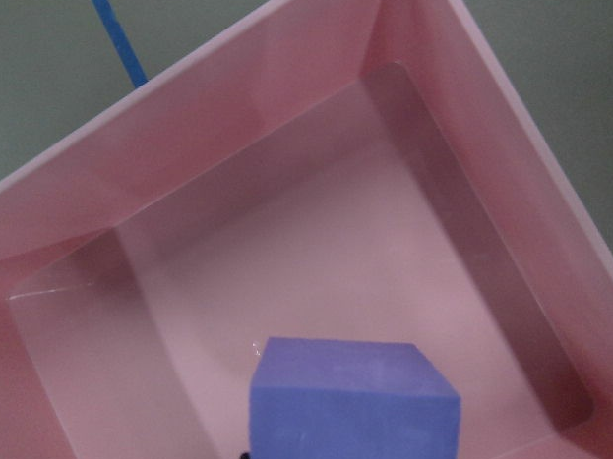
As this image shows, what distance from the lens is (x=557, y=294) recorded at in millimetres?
208

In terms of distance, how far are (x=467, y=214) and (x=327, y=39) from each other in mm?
119

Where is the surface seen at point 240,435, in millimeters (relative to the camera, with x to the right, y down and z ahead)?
(-40, 126, 277)

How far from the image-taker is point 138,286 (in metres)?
0.290

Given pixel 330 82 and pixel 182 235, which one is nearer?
pixel 330 82

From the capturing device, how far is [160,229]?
28.6cm

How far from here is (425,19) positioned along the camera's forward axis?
0.602ft

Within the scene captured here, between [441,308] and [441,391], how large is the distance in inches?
5.52

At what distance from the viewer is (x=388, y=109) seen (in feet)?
0.841

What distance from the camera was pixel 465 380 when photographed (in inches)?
9.83

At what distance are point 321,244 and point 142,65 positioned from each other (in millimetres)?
163

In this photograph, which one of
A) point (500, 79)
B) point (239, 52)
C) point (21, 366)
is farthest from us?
point (21, 366)

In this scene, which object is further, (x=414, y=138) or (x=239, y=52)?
(x=414, y=138)

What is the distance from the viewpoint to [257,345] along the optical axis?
0.898 ft

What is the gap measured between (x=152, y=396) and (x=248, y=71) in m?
0.211

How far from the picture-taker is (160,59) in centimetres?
28.7

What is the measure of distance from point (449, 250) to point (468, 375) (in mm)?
70

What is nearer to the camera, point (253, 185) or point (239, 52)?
point (239, 52)

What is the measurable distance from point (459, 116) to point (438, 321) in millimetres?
112

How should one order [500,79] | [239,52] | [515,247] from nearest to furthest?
[500,79] → [239,52] → [515,247]

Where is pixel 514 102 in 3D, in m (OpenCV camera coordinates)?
(0.069, -0.042, 0.150)

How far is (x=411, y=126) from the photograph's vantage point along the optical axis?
25.4 centimetres

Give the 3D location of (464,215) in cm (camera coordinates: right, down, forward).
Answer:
(8.7, -0.8, 24.9)
